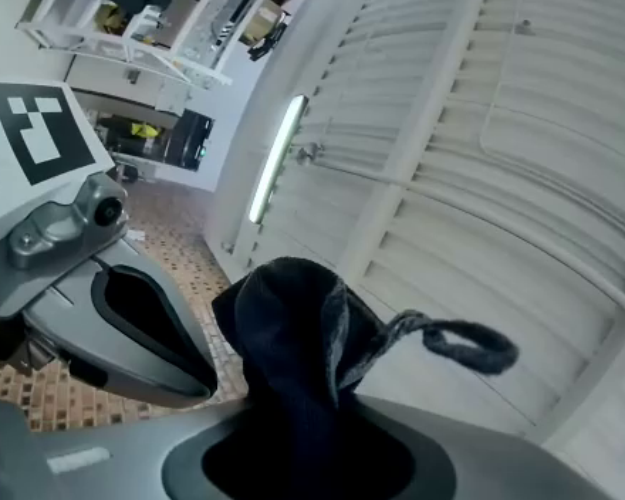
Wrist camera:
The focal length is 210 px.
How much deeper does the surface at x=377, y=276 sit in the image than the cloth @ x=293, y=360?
1.25 m

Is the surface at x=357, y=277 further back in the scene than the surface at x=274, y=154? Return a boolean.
false

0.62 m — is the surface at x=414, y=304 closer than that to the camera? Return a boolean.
false

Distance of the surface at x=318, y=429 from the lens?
0.07 m

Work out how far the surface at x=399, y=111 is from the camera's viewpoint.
1.37 m

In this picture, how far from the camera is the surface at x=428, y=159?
1.20 m

